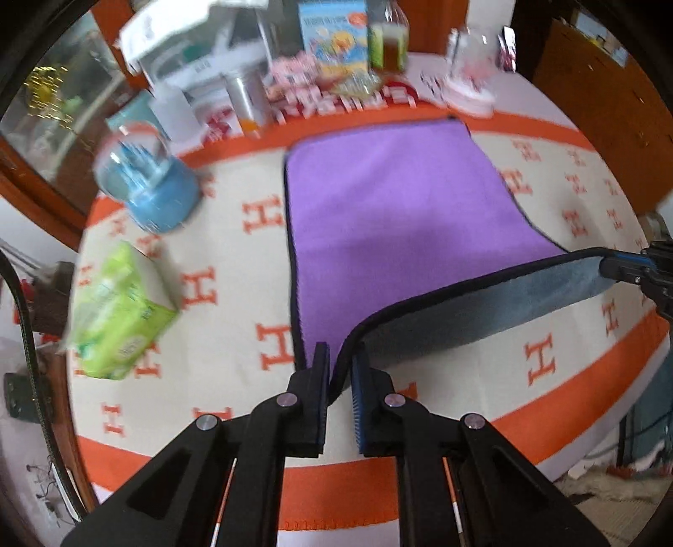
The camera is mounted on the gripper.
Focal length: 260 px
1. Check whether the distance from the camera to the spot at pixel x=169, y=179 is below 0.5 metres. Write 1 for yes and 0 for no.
1
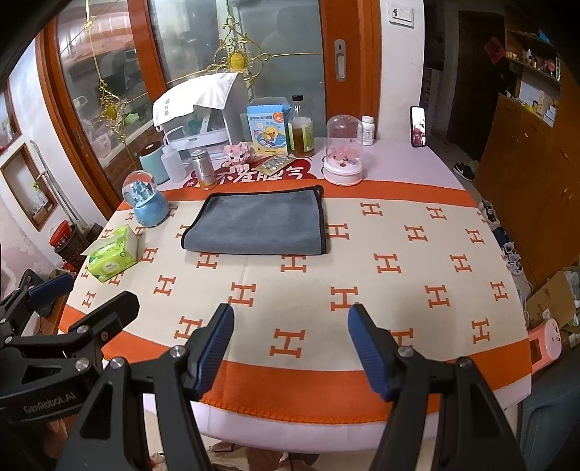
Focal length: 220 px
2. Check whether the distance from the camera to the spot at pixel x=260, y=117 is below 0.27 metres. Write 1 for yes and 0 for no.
0
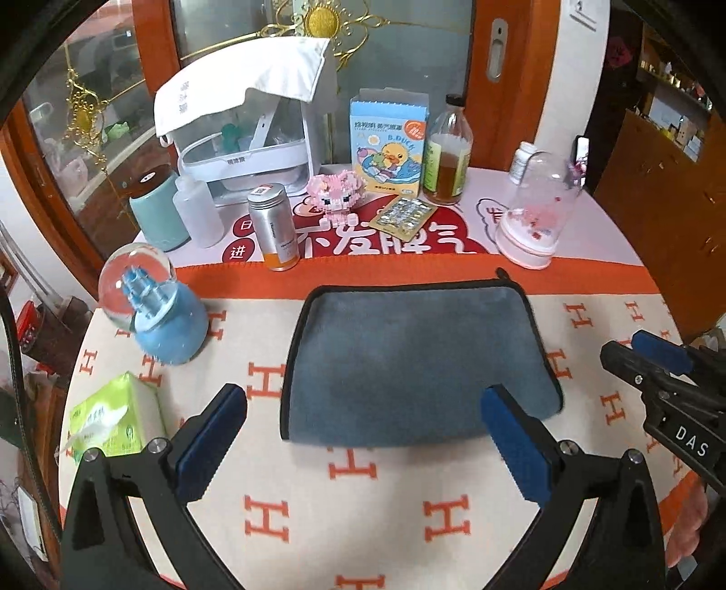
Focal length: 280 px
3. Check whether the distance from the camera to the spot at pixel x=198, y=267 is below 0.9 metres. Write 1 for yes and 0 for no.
1
